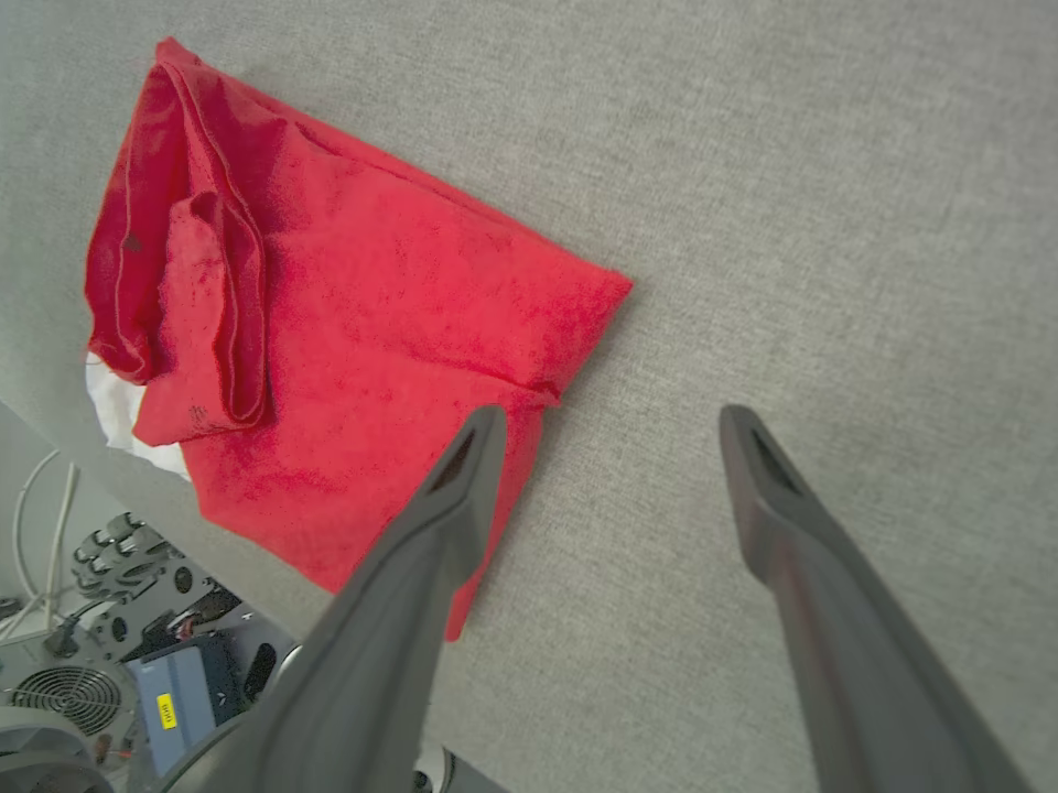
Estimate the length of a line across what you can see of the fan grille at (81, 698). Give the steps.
Physical size ~ 11.6 cm
Endpoints: (28, 677), (117, 712)
Size in the image = sqrt((117 - 28)**2 + (712 - 677)**2) = 96 px
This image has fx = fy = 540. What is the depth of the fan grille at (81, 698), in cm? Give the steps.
Depth = focal length * physical size / size in the image = 540 * 11.6 / 96 = 65.2 cm
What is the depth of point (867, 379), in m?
0.17
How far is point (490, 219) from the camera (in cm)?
19.7
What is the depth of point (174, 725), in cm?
48.6
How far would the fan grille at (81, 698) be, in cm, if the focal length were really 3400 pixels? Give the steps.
Depth = focal length * physical size / size in the image = 3400 * 11.6 / 96 = 410.8 cm
